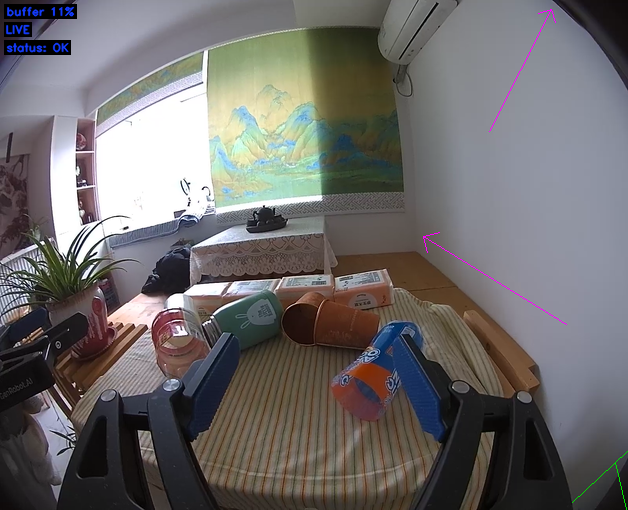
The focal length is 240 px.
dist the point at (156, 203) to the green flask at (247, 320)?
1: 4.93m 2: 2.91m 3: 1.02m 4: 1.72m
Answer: 2
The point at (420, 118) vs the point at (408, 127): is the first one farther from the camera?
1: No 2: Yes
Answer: 1
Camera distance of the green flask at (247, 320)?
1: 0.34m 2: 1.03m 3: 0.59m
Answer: 1
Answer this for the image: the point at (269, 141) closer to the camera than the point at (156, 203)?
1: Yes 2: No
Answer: 1
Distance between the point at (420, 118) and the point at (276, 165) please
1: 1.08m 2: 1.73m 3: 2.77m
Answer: 1
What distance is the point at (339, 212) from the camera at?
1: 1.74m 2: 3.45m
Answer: 1
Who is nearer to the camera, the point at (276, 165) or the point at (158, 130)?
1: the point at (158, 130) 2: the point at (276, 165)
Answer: 2
